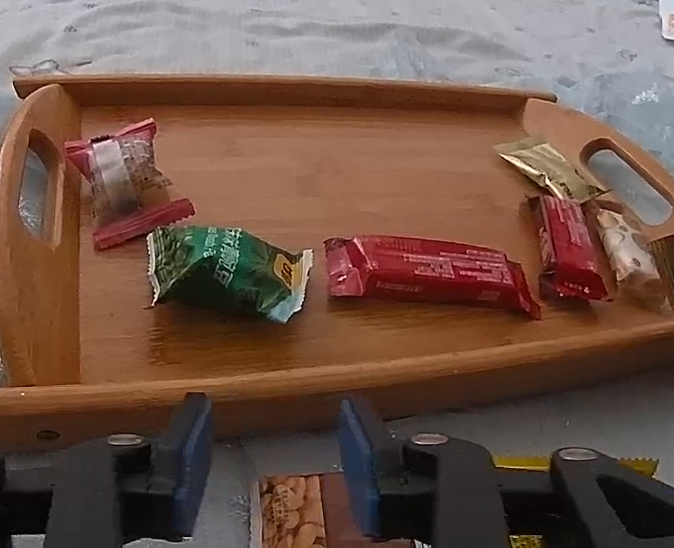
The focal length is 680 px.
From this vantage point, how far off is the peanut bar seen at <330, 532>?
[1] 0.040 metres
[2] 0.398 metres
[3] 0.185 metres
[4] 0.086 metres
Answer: [3] 0.185 metres
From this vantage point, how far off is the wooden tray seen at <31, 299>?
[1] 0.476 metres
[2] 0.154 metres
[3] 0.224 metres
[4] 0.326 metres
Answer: [3] 0.224 metres
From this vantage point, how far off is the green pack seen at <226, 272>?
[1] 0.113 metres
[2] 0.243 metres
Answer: [2] 0.243 metres
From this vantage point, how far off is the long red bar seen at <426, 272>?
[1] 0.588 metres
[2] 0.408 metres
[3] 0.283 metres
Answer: [3] 0.283 metres
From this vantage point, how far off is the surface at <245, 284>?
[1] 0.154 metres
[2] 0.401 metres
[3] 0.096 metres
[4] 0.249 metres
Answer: [4] 0.249 metres
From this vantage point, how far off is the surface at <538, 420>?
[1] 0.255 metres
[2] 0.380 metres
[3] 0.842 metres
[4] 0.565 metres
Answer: [1] 0.255 metres
